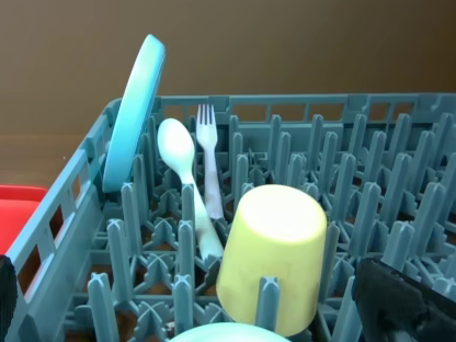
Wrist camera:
Which way along the image's horizontal axis does the cup need to go to meet the plate near (135, 112)? Reply with left or right.
left
Would a 3.9 cm gap between the fingers be wide enough for the plate near (135, 112)? Write 1 for yes and 0 for no.
1
From the camera's point of view, does the plate near (135, 112) need to move closer or farther to get to the cup?
closer
